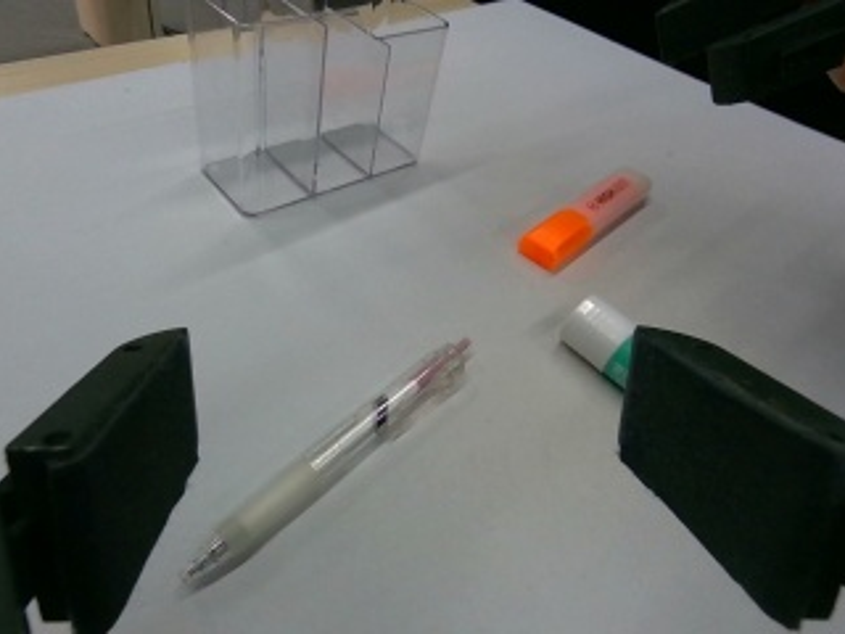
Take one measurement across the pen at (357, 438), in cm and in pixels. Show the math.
Physical size ≈ 14.8 cm
Opposite edges: (186, 578), (469, 348)
Apparent size = √((469 − 186)² + (578 − 348)²) = 365 px
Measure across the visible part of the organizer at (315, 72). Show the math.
Physical size ≈ 13.1 cm
Opposite edges: (196, 106), (429, 106)
Apparent size = 429 − 196 = 233 px
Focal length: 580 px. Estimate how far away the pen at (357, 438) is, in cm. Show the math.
Distance from the camera = focal length × physical size ÷ apparent size = 580 × 14.8 ÷ 365 = 23.5 cm
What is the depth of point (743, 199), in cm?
39.8
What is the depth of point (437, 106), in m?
0.436
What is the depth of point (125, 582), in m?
0.072
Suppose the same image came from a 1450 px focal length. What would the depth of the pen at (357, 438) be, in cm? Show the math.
Distance from the camera = focal length × physical size ÷ apparent size = 1450 × 14.8 ÷ 365 = 58.8 cm
